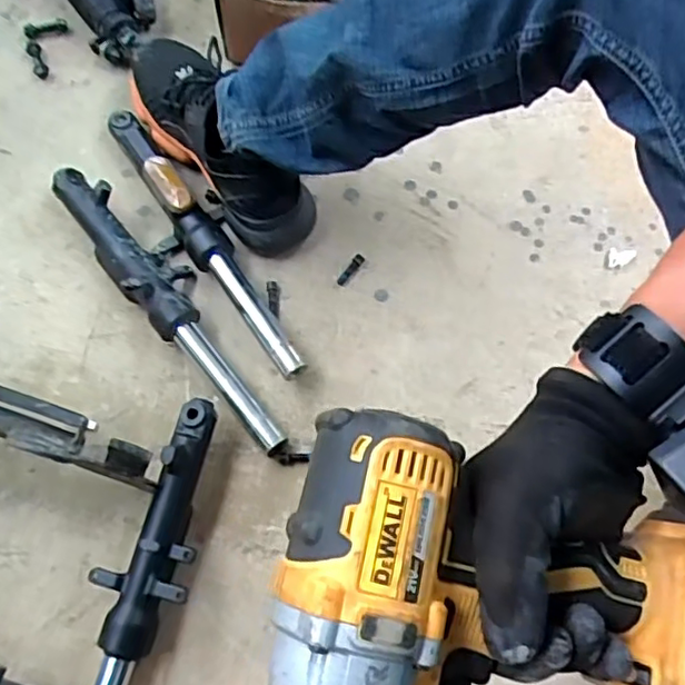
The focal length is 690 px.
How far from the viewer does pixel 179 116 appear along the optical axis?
684mm

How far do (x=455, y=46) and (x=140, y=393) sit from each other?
0.421m

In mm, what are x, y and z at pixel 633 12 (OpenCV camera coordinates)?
(160, -181, 378)

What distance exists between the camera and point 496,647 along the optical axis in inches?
10.25

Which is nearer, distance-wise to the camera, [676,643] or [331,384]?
[676,643]

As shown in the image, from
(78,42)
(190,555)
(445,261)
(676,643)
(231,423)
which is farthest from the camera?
(78,42)

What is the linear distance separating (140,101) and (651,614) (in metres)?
0.679

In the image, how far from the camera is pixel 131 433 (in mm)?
656

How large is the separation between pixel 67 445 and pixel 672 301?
492mm

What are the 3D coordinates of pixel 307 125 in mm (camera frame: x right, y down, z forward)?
(-30, -185, 586)

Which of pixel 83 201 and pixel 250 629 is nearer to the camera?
pixel 250 629

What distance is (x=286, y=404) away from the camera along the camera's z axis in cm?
66.1

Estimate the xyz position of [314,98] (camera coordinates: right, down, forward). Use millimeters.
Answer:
(-23, -199, 562)

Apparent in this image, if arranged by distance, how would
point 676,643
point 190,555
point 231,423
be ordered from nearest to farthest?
1. point 676,643
2. point 190,555
3. point 231,423

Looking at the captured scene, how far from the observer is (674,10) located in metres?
0.361

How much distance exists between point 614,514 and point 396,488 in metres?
0.115

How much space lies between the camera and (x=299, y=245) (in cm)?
70.8

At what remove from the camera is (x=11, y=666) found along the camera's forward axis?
0.573 m

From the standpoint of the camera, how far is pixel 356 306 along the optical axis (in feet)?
2.275

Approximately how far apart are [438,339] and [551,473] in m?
0.411

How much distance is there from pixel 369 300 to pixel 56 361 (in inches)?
12.41

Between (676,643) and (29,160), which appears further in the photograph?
(29,160)

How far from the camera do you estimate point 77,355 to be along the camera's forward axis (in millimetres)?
680
